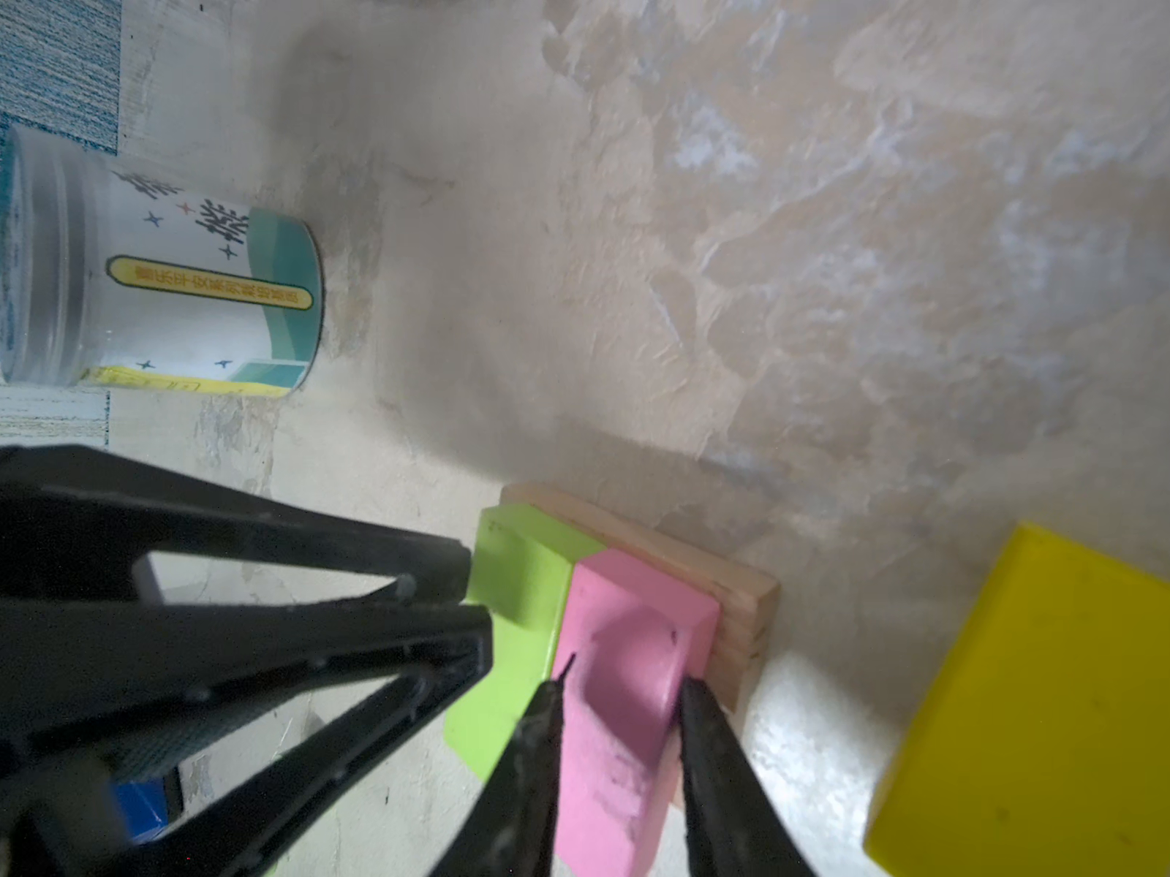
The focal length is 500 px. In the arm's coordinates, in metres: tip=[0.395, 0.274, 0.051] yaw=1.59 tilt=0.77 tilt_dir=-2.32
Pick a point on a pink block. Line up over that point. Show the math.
Pink block: pixel (638, 623)
Spot straight below the gripper: (624, 709)
Gap right in the image: about 0.003 m
Gap up in the image: about 0.016 m
Image right, in the arm's axes = (cos(yaw), sin(yaw)) = (cos(1.59), sin(1.59)) = (-0.019, 1.000)
Image up, in the arm's axes = (-sin(yaw), cos(yaw)) = (-1.000, -0.019)
Move = gap right * image right + gap up * image up = 0.003 * (-0.019, 1.000) + 0.016 * (-1.000, -0.019) = (-0.016, 0.003) m
Target = tip + move = (0.395, 0.274) + (-0.016, 0.003) = (0.379, 0.277) m
Length of the move = sqrt((-0.016)^2 + 0.003^2) = 0.016 m
Lined up to begin with (within 0.02 m)? 0.016 < 0.02, so yes
